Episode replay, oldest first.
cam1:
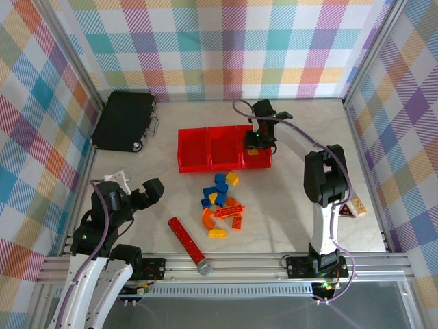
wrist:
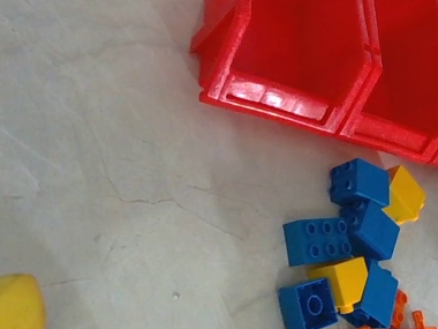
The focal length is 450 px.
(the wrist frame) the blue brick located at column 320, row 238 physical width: 1.3 in
